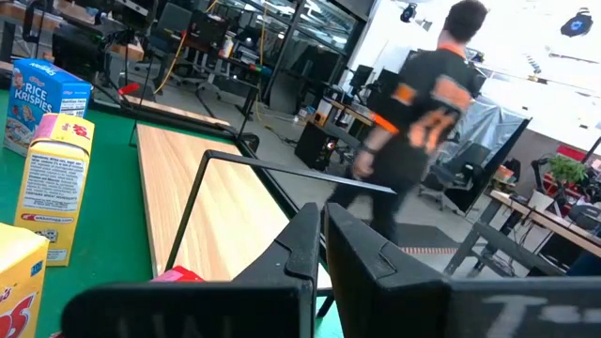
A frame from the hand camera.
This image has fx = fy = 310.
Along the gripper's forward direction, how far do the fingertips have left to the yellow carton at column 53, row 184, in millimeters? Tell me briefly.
139 mm more.
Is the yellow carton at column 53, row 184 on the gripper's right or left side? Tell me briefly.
Left, judging by the image.
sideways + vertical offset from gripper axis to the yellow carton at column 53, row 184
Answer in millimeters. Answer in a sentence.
Go 220 mm left and 48 mm down.
